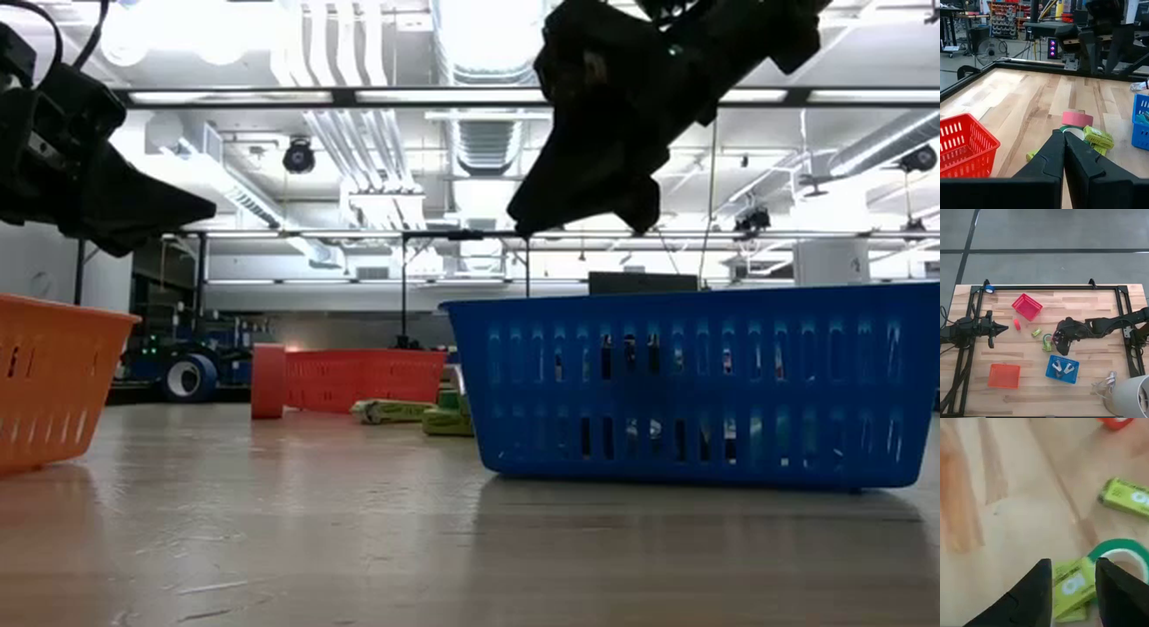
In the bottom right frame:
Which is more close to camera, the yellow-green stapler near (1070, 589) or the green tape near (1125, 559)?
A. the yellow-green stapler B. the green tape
A. the yellow-green stapler
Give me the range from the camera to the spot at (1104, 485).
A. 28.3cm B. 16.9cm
A. 28.3cm
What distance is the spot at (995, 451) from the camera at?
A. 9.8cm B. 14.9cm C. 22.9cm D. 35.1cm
D. 35.1cm
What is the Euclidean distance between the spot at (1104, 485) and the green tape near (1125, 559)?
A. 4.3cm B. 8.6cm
B. 8.6cm
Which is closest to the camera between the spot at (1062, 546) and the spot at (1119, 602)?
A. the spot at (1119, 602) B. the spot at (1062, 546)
A. the spot at (1119, 602)
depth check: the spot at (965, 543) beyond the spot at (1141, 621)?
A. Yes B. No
A. Yes
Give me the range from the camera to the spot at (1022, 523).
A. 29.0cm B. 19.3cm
A. 29.0cm
